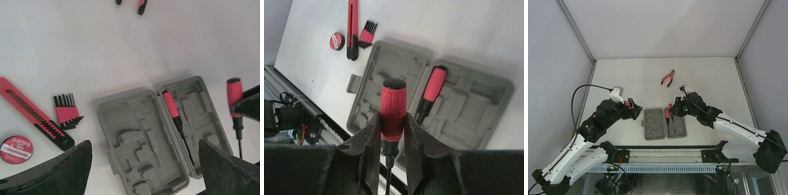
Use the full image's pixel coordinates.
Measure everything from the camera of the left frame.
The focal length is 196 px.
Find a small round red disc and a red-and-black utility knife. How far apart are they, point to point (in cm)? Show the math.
Small round red disc: at (17, 147), depth ≈ 28.8 cm
Red-and-black utility knife: at (31, 113), depth ≈ 30.5 cm
Gap in the image plane ≈ 5.2 cm
Depth gap = 30.5 − 28.8 = 1.7 cm
Total distance = √(gap in the image plane² + depth gap²) = √(5.2² + 1.7²) = 5.5 cm
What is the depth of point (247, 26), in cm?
59.0
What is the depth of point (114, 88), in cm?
38.0
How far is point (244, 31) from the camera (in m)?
0.58
